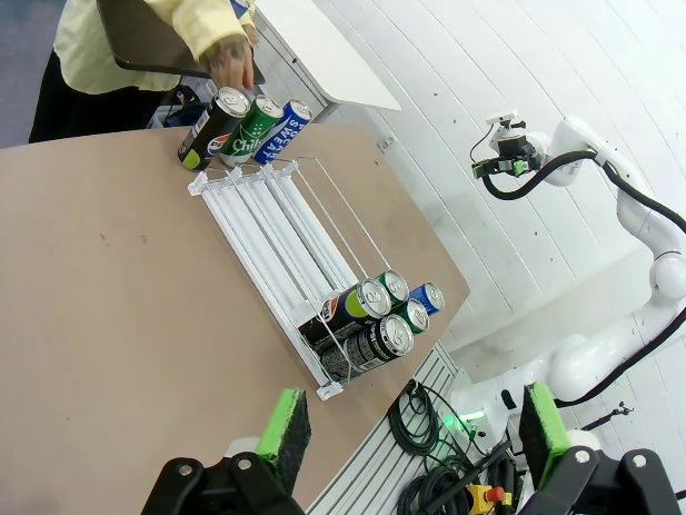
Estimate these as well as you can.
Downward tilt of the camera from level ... 34 deg
